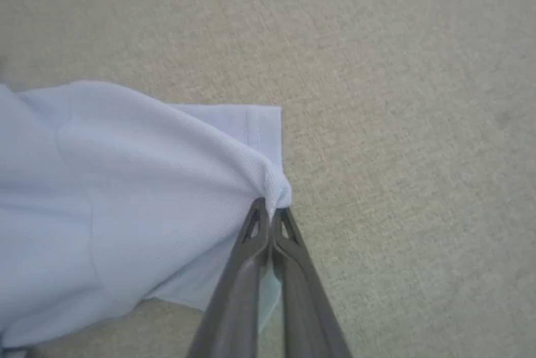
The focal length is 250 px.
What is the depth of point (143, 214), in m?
0.121
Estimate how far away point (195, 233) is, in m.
0.115
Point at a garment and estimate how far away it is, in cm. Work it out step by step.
Position in the image: (101, 181)
Edge pixels: (113, 84), (113, 316)
Size in the image = 316 - 84 = 232 px
Physical size: about 11.7 cm
Distance from the camera = focal length * physical size / size in the image = 250 * 11.7 / 232 = 12.6 cm
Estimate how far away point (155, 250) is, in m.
0.115
